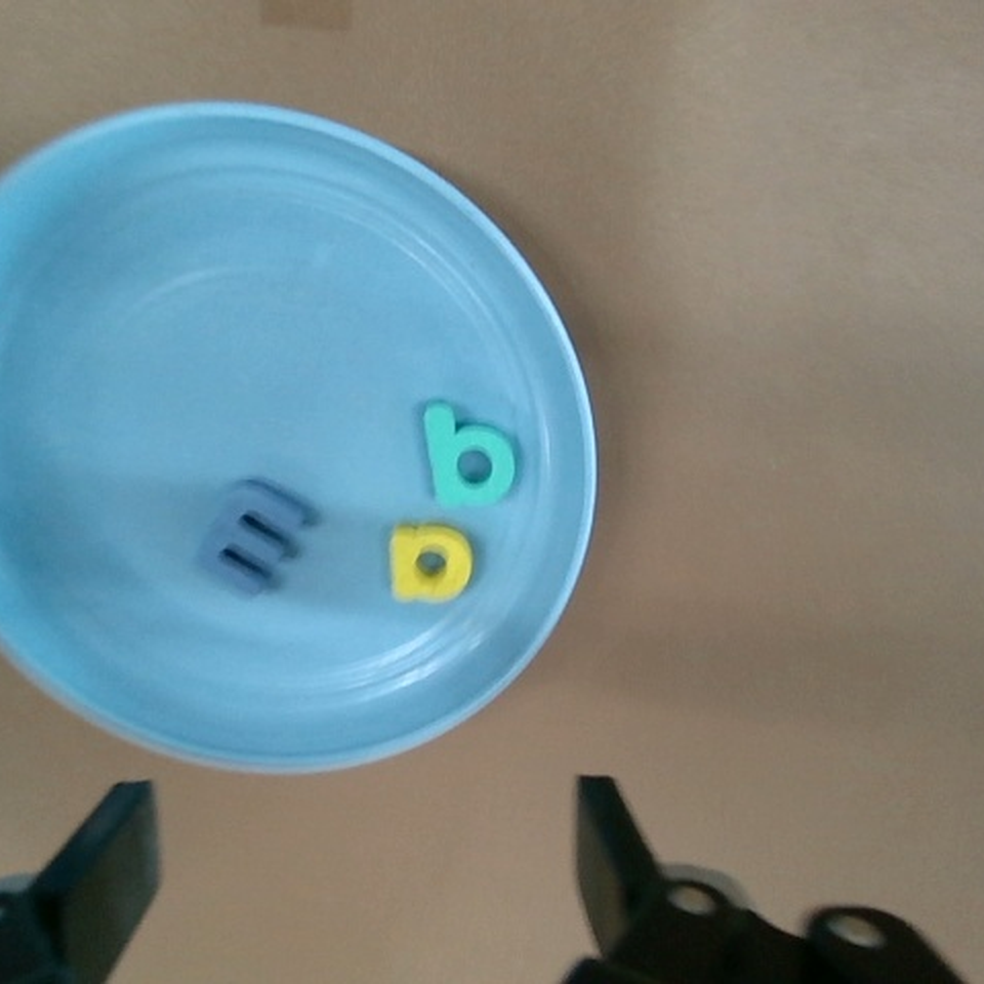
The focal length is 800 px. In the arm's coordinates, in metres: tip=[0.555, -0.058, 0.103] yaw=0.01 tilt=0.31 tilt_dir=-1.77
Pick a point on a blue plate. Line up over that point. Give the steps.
Blue plate: pixel (128, 308)
Going straight down, the gripper lands at: (404, 586)
Gap right in the image ≈ -0.078 m
Gap up in the image ≈ 0.085 m
Image right, in the arm's axes = (cos(yaw), sin(yaw)) = (cos(0.01), sin(0.01)) = (1.000, 0.010)
Image up, in the arm's axes = (-sin(yaw), cos(yaw)) = (-0.010, 1.000)
Move = gap right × image right + gap up × image up = -0.078 × (1.000, 0.010) + 0.085 × (-0.010, 1.000) = (-0.079, 0.084) m
Target = tip + move = (0.555, -0.058) + (-0.079, 0.084) = (0.476, 0.026) m
Distance to move = √((-0.079)² + 0.084²) = 0.115 m
Lined up before moving (within 0.02 m)? 0.115 ≥ 0.02, so no
